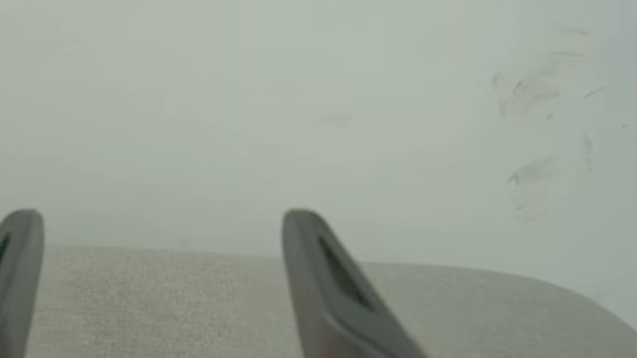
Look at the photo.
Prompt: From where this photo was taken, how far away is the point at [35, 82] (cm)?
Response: About 56.2cm from the camera.

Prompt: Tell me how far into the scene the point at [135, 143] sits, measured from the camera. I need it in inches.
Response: 23.8in or so.

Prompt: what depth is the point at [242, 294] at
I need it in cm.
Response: Estimated at 41.2cm.

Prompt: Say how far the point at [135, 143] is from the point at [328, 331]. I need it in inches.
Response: 21.9in or so.

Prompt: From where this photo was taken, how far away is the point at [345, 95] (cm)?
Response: 63.0cm, roughly.

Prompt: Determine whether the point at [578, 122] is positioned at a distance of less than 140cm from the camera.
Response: yes

